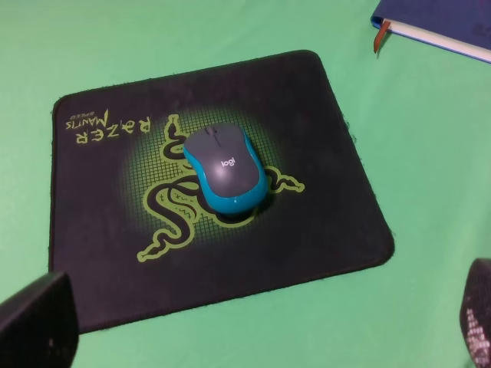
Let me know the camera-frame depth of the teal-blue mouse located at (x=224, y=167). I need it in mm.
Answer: 362 mm
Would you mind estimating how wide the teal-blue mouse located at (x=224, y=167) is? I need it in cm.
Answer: 5.0 cm
